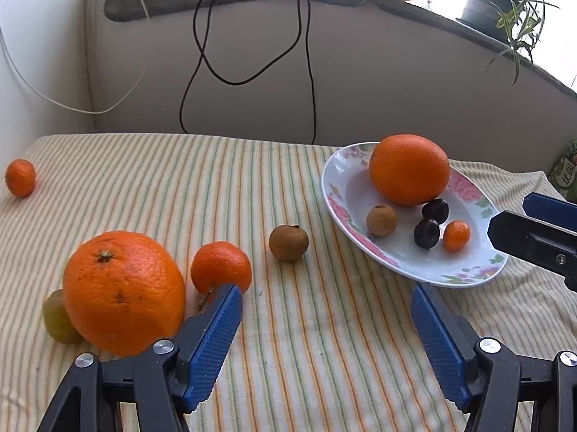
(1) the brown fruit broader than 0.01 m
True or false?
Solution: True
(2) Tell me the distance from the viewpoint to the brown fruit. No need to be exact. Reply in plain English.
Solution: It's roughly 0.19 m from the lens.
